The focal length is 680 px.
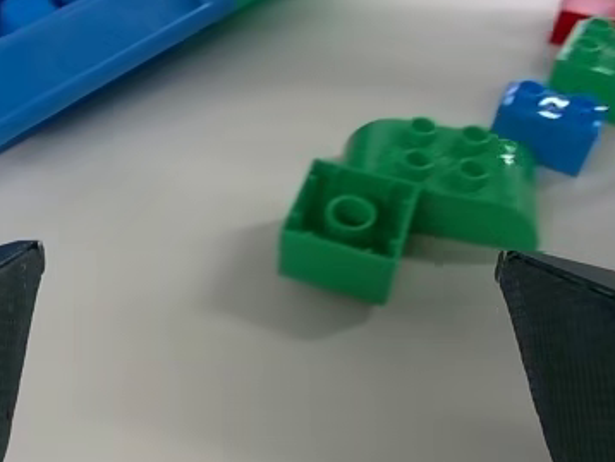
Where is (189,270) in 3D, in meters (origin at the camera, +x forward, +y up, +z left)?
(0.203, -0.012, 0.036)

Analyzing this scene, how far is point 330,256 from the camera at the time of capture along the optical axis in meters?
0.184

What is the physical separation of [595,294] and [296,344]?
11.4cm

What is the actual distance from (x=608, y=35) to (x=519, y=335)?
0.202 metres

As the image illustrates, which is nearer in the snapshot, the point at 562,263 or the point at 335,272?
the point at 562,263

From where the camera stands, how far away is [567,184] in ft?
0.782

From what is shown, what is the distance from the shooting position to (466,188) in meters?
0.201

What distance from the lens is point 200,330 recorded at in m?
0.189

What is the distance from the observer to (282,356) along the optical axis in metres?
0.185

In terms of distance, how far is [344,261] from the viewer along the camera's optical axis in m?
0.184

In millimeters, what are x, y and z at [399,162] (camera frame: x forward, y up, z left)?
(205, 20, -26)

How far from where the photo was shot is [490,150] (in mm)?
213

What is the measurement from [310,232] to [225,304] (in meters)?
0.032

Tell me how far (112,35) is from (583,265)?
0.173 meters

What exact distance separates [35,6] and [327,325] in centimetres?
16.4

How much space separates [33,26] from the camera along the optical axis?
20.3 cm

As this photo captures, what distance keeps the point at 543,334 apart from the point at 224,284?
11.9cm

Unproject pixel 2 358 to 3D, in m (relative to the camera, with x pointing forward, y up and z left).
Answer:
(0.081, -0.016, 0.038)

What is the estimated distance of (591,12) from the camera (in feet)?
0.934
